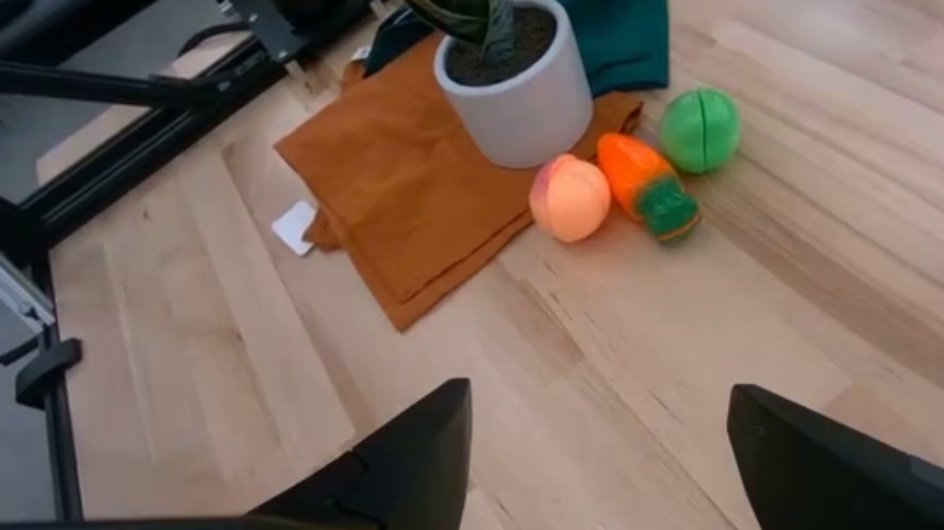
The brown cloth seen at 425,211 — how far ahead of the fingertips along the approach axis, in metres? 0.321 metres
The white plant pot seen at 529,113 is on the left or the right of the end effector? left
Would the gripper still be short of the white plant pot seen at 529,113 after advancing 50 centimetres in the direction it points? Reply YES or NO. NO
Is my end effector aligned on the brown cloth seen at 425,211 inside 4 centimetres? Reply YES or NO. NO
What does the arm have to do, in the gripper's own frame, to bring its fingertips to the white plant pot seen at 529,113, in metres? left: 0.019 metres, then up: 0.047 metres, then forward: 0.296 metres
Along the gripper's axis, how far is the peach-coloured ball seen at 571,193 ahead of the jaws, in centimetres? 24.3 centimetres
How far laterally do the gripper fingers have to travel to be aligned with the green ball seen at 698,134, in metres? right: 0.082 metres
